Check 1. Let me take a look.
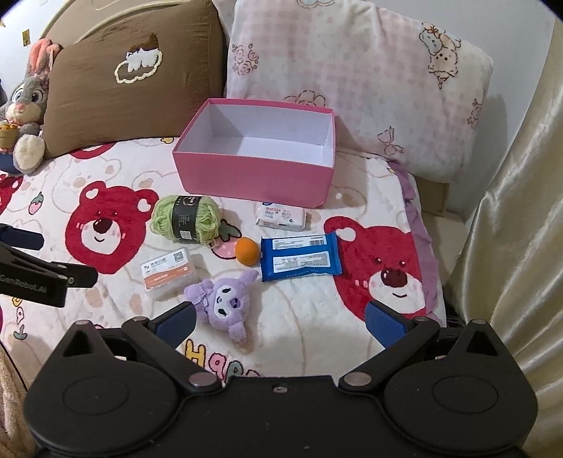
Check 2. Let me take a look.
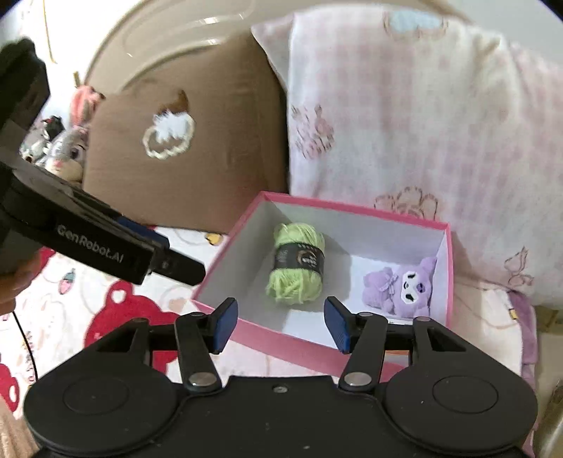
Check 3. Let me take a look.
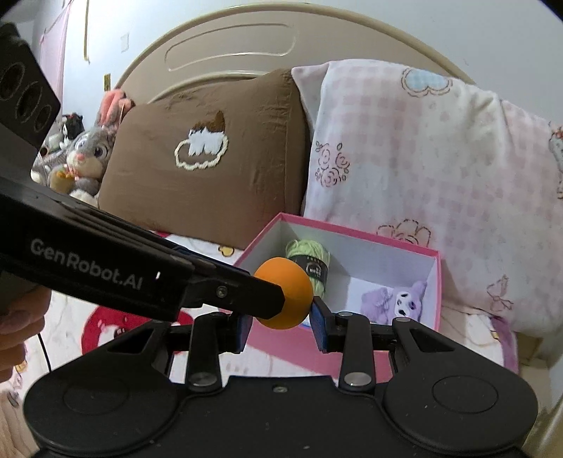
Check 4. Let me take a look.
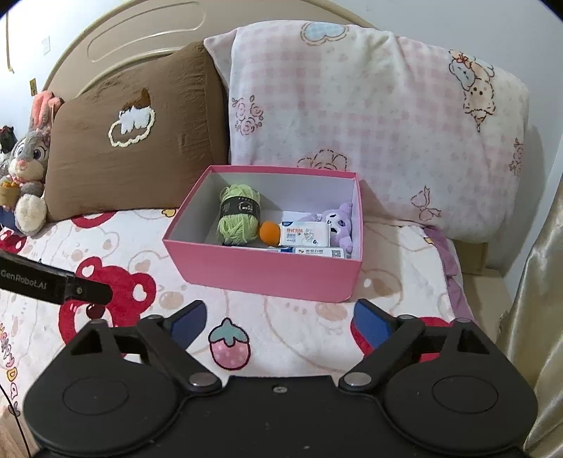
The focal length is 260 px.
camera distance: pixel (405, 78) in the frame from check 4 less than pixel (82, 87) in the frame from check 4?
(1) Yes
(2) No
(1)
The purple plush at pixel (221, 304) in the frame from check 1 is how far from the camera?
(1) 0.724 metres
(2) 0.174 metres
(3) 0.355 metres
(3)
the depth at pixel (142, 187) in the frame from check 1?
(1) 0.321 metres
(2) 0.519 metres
(2)
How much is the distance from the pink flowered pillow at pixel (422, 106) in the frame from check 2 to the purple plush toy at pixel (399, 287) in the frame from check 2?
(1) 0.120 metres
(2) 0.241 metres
(2)
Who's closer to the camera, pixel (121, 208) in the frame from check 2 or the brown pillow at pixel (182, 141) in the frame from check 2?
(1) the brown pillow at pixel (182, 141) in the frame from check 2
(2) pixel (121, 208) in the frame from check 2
(1)
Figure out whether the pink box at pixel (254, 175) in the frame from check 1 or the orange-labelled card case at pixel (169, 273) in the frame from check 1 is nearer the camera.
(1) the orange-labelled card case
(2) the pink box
(1)
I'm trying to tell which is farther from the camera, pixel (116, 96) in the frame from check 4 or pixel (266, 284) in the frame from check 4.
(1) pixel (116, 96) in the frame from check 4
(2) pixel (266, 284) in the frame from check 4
(1)
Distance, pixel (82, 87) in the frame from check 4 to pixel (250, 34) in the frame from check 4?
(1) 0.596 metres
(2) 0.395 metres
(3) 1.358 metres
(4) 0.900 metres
(1)
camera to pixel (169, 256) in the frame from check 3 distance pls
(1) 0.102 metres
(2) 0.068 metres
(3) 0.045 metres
(2)
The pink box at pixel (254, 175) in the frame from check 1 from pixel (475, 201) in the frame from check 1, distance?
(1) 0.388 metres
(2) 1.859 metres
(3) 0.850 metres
(3)
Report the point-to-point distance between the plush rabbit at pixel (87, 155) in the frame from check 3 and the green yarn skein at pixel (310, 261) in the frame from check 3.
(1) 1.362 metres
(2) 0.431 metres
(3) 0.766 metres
(3)
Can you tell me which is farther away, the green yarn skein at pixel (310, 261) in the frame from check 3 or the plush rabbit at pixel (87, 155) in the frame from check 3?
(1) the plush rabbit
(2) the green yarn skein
(1)
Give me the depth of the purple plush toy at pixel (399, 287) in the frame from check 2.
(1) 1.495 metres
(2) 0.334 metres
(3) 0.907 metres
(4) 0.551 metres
(2)
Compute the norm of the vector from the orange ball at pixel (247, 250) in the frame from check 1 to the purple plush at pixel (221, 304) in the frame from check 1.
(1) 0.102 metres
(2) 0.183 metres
(1)
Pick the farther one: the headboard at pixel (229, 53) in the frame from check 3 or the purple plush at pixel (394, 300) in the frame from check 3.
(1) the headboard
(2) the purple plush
(1)
